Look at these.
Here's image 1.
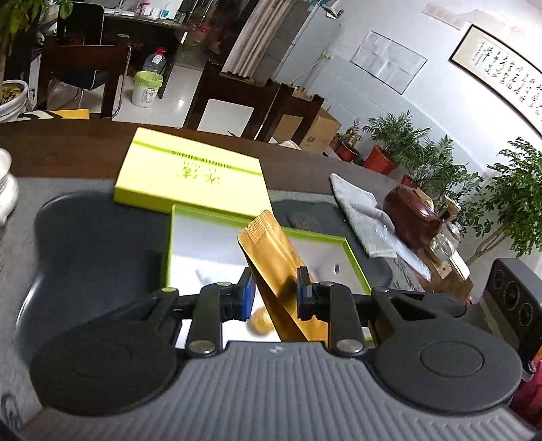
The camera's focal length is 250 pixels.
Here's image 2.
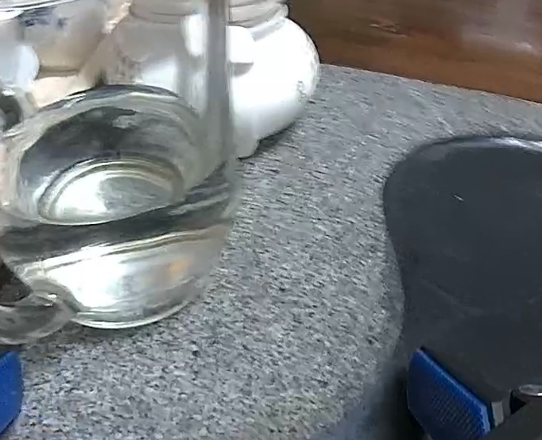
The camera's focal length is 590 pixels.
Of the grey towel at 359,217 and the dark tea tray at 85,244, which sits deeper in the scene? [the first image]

grey towel

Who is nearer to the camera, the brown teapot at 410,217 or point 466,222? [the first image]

brown teapot at 410,217

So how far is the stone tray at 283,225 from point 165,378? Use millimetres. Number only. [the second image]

72

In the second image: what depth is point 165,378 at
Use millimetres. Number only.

153

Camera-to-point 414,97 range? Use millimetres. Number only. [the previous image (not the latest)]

2293

